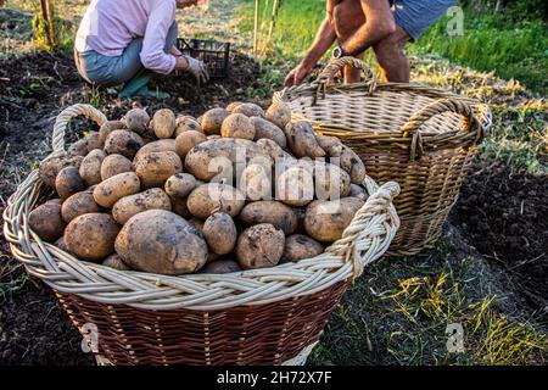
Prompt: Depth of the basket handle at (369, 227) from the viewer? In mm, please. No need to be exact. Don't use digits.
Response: nine hundred thirty-seven millimetres

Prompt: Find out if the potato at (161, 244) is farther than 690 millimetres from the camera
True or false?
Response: true

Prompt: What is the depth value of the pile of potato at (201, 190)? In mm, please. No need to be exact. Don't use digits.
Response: nine hundred sixty-two millimetres

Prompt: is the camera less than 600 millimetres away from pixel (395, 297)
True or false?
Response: false

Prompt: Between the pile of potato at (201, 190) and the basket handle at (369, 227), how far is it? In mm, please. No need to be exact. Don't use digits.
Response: two hundred twenty-nine millimetres

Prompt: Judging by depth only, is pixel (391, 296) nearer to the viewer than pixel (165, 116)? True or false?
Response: false

